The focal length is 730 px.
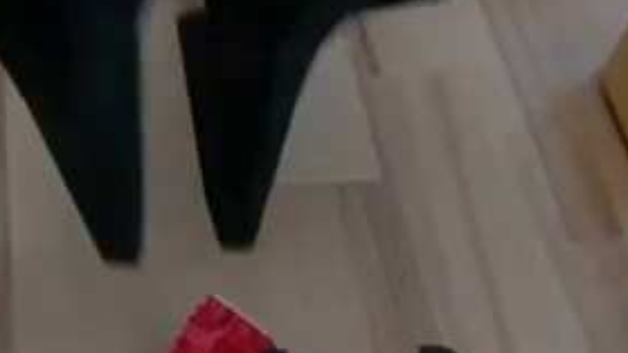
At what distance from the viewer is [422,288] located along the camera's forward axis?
0.855 ft

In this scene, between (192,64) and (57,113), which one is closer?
(57,113)

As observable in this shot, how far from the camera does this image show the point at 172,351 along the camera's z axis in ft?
0.720

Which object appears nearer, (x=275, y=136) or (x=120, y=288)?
(x=275, y=136)

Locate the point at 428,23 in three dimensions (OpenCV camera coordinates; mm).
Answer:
(49, -66, 333)

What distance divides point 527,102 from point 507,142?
26 mm

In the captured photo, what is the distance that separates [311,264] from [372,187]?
42mm

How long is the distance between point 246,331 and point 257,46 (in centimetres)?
8.8

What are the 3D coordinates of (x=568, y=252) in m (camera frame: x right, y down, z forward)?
(0.097, 0.030, 0.285)

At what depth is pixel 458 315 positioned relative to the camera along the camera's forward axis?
258mm

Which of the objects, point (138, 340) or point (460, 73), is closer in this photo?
point (138, 340)

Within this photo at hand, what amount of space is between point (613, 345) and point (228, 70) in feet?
0.564

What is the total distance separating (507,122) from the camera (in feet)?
1.027

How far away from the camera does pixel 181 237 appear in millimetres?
247

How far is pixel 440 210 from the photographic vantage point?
281 millimetres

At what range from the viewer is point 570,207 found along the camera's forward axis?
29.7 cm

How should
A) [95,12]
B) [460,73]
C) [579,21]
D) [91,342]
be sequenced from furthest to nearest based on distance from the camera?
[579,21] > [460,73] > [91,342] > [95,12]

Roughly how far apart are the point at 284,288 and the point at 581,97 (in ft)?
0.552

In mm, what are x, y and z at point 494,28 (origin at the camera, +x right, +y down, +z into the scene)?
(80, -65, 342)

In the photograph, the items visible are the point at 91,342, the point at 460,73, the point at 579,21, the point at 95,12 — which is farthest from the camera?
the point at 579,21

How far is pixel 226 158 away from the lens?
0.665ft

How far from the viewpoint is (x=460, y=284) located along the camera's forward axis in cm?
26.5

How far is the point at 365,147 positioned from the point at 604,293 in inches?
4.14
